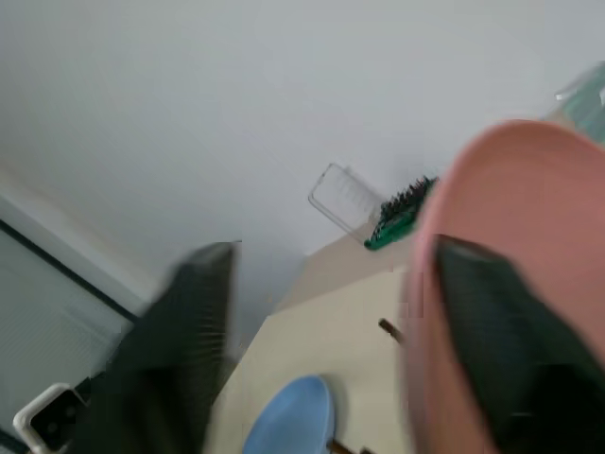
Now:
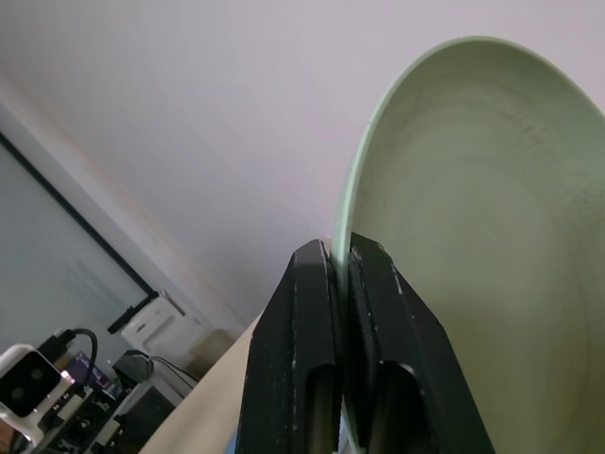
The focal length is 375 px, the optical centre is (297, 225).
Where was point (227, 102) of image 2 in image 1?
[186, 145]
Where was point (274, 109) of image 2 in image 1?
[230, 146]
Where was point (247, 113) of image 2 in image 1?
[206, 153]
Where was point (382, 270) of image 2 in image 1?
on the gripper
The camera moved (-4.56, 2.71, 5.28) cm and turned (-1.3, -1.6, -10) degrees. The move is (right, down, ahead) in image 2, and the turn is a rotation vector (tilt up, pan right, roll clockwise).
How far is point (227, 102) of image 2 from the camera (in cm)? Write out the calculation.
In image 1: (186, 145)
Lens distortion: small
Without the rotation = (186, 145) rotated by (1.3, 1.6, 10) degrees = (213, 120)
Parallax in y = 120 - 102 = 18 px
Pixels from centre = 120 - 225 = -105 px
Depth = (focal length · move down - pixels from centre · move ahead) / parallax = (375 · 2.71 - (-105) · 5.28) / 18 = (1016.25 - (-554.4)) / 18 = 1570.65 / 18 = 87.3 cm
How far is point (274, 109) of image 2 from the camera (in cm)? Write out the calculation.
In image 1: (230, 146)
Lens distortion: small
Without the rotation = (230, 146) rotated by (1.3, 1.6, 10) degrees = (256, 128)
Parallax in y = 128 - 109 = 19 px
Pixels from centre = 128 - 225 = -97 px
Depth = (focal length · move down - pixels from centre · move ahead) / parallax = (375 · 2.71 - (-97) · 5.28) / 19 = (1016.25 - (-512.16)) / 19 = 1528.41 / 19 = 80.4 cm
